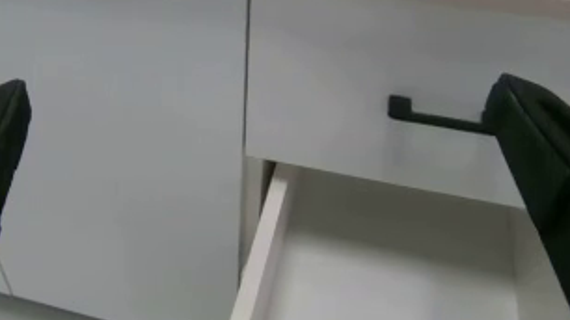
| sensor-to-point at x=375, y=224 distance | 0.812 metres |
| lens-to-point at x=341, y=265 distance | 0.766 metres |
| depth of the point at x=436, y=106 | 0.565 metres |
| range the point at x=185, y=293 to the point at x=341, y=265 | 0.223 metres |
